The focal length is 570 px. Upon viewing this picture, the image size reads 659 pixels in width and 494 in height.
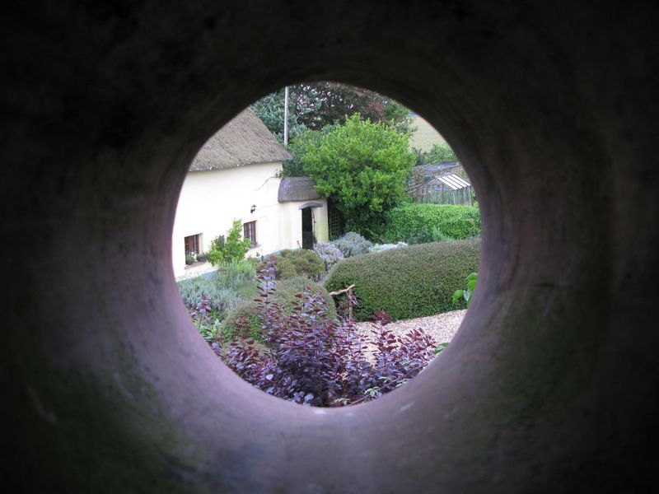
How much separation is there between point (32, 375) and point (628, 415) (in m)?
1.26

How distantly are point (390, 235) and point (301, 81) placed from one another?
1548 cm

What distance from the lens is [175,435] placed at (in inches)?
59.2

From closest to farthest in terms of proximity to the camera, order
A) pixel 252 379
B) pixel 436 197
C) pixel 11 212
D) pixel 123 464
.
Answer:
pixel 11 212 < pixel 123 464 < pixel 252 379 < pixel 436 197

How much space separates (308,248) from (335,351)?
12869 millimetres

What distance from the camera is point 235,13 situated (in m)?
1.24

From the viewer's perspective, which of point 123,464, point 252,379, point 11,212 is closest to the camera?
point 11,212

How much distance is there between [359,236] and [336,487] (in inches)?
591

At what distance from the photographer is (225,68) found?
1461mm

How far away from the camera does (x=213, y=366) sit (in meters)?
2.04

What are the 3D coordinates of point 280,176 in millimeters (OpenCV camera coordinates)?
(-1382, -1986, 16156)

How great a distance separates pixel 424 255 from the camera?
11.2 metres

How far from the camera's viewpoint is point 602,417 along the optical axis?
1285mm

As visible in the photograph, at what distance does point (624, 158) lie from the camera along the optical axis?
1.22 m

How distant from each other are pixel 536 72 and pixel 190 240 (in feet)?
39.5

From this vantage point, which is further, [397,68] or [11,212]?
[397,68]

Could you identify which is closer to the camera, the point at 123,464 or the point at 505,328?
the point at 123,464

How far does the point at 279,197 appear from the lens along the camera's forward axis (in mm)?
16203

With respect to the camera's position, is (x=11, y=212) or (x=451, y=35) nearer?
(x=11, y=212)

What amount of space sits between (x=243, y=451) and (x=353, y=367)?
3.00 meters

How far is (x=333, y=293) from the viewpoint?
8898 mm

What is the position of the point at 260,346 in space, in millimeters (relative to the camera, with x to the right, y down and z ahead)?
(-755, 1090, 6293)

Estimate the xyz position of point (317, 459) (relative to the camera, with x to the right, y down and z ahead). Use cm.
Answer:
(-4, 63, 171)
